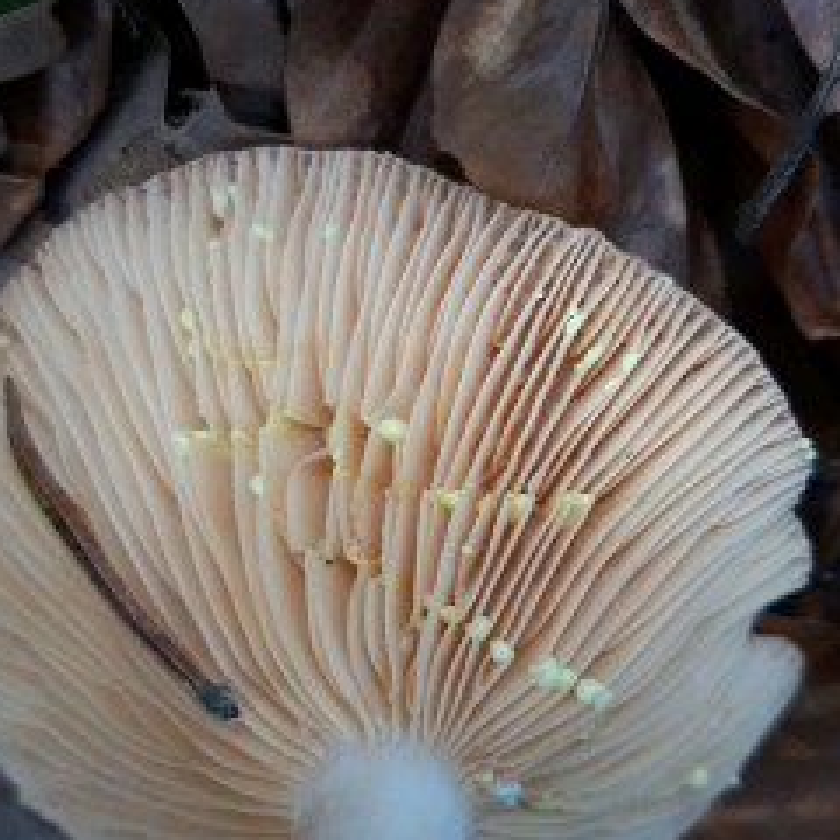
Question: distance camera the brown dried leaf at (x=526, y=26)
Give it in millimeters. Roughly is fine.
Answer: I'd say 240 millimetres.

Question: Looking at this photo, what's the depth of the small stick at (x=103, y=565) (millimeters)? Roughly is fine.
Answer: 252 millimetres, roughly.

Question: What's the range from the camera to point (x=817, y=64) (millimeters)? Roughly is fine.
Answer: That's 256 millimetres.

